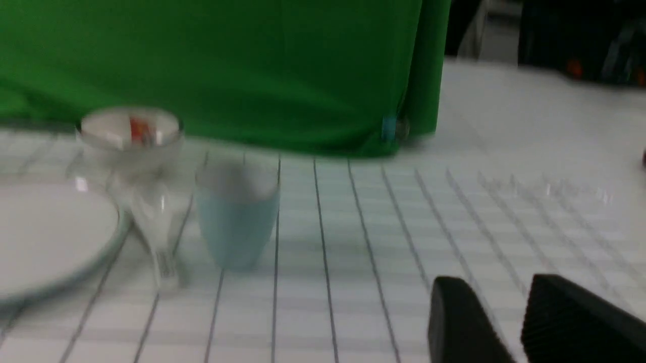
How far do you reckon the cup at (237, 221) is from the plate at (51, 237)? -> 17.8 cm
what is distance of the plate at (51, 237) to the camera -> 41.3 cm
Compute the norm of the vector from pixel (301, 193) to pixel (64, 113). -> 35.0 cm
depth from camera for pixel (414, 121) -> 69.6 cm
What's the distance to pixel (64, 113) from the camera position? -> 62.4 cm
Calculate the distance from pixel (526, 25) to pixel (263, 180). -> 124.2 cm
depth from camera for pixel (581, 121) -> 98.3 cm
